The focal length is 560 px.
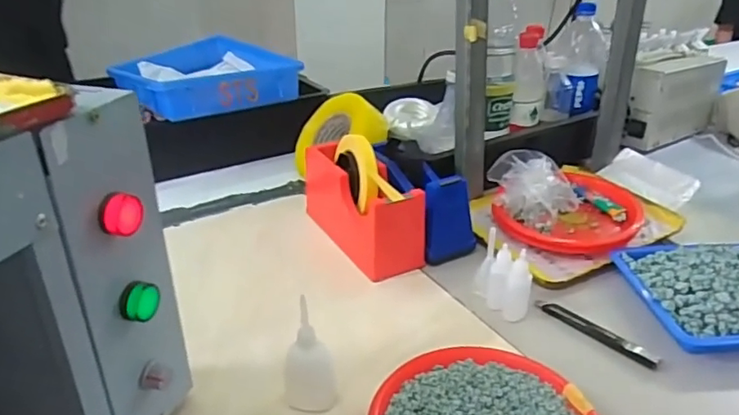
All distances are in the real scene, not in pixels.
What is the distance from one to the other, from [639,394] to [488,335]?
14.3 cm

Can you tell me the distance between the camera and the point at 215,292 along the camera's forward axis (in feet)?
2.058

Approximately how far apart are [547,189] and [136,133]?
1.742 feet

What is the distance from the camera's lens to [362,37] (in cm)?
246.3

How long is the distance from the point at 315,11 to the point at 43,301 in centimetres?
213.7

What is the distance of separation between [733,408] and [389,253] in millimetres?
359

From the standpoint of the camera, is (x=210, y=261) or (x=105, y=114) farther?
(x=210, y=261)

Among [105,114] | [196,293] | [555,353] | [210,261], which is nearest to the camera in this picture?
[105,114]

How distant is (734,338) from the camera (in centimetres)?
54.2

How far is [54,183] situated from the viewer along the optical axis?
1.044 ft

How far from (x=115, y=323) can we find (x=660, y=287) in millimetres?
520

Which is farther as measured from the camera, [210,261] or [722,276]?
[210,261]

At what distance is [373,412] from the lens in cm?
45.8

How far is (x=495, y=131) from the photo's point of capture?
868mm

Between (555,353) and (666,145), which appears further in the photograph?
(666,145)

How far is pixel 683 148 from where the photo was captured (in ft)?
3.749

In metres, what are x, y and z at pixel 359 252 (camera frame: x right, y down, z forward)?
(-0.012, 0.055, 0.675)

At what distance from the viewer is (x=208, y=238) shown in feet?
2.450

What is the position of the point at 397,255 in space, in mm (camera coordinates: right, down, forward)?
(33, 56, 661)

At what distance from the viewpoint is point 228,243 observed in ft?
2.426

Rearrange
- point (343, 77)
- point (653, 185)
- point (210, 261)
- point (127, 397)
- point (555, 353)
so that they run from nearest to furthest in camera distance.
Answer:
point (127, 397), point (555, 353), point (210, 261), point (653, 185), point (343, 77)

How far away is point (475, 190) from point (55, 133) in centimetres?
58.3

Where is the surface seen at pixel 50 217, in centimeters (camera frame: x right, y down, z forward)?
(-18.1, 0.6, 31.9)
